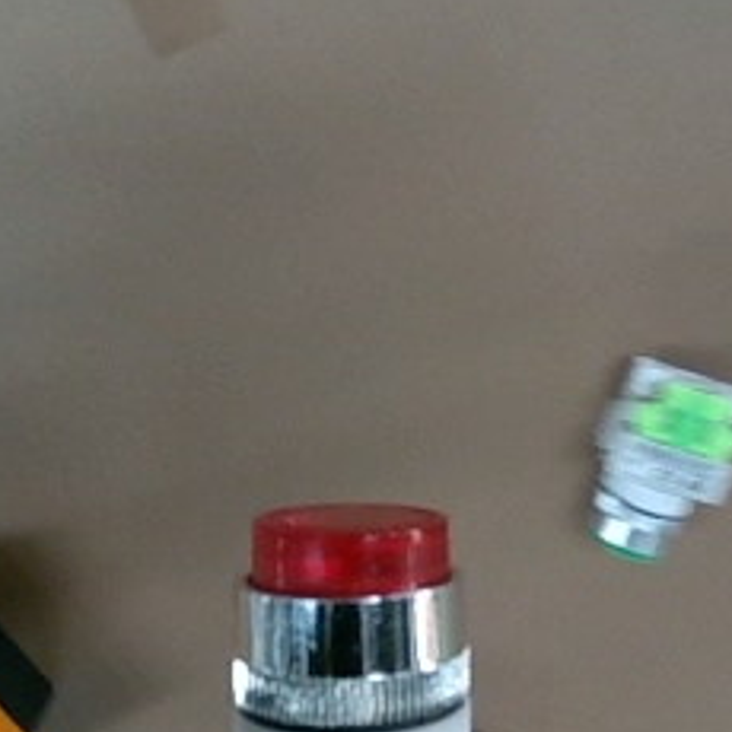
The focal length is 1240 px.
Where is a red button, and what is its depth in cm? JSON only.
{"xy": [310, 552], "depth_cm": 15.3}
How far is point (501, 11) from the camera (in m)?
0.36
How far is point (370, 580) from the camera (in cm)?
15.2
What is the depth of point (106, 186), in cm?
38.6
